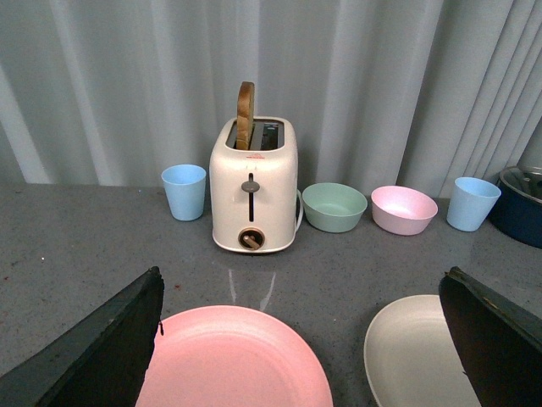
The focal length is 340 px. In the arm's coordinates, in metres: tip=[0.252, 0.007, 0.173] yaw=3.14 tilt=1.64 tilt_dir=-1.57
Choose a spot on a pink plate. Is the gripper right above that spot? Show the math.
Pink plate: at (236, 361)
Spot straight below the gripper: below the image
Gap right in the image ≈ -0.040 m
Gap up in the image ≈ 0.190 m
Image right, in the arm's axes = (cos(yaw), sin(yaw)) = (cos(3.14), sin(3.14)) = (-1.000, 0.002)
Image up, in the arm's axes = (-sin(yaw), cos(yaw)) = (-0.002, -1.000)
Move = gap right · image right + gap up · image up = -0.040 · (-1.000, 0.002) + 0.190 · (-0.002, -1.000) = (0.040, -0.190) m
Target = tip + move = (0.252, 0.007) + (0.040, -0.190) = (0.292, -0.183) m
Distance to move = √(0.040² + (-0.190)²) = 0.194 m
Lined up (within 0.02 m)? 0.194 ≥ 0.02, so no
